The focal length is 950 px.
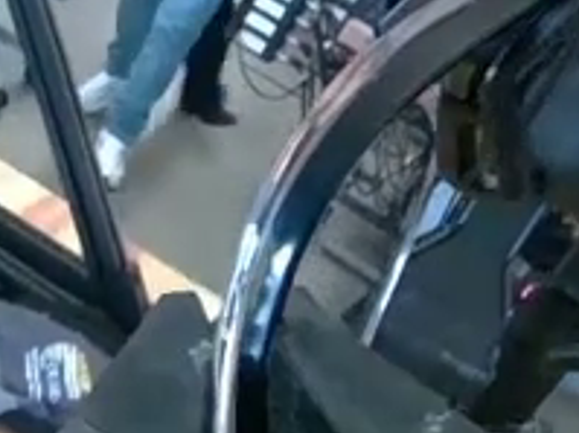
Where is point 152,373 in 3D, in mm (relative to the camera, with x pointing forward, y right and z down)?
(83, -12, 14)

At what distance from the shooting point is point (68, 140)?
57.0 centimetres

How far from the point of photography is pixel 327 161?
0.315 feet

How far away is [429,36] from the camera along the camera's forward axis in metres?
0.097

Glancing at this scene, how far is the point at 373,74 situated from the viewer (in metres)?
0.097

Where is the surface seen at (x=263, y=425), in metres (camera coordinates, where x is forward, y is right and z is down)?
(0.094, -0.003, 0.020)

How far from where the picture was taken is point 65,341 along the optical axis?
1.754 feet

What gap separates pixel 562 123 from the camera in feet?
0.575

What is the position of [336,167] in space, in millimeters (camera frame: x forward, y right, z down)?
(96, 4, -5)

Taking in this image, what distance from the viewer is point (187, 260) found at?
2636mm

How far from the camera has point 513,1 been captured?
9.6 cm

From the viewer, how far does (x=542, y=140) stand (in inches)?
6.96
